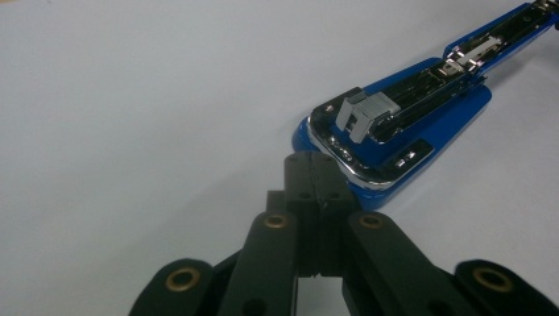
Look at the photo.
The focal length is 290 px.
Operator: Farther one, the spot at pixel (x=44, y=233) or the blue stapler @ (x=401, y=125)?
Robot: The blue stapler @ (x=401, y=125).
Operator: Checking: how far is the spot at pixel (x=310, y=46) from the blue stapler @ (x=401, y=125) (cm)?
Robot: About 10.0 cm.
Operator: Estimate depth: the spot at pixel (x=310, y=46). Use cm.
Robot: About 20.0 cm.
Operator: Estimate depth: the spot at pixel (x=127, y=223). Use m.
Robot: About 0.114 m.
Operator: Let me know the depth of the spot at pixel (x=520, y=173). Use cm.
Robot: About 16.0 cm.
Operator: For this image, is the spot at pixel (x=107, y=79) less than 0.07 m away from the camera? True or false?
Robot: False.
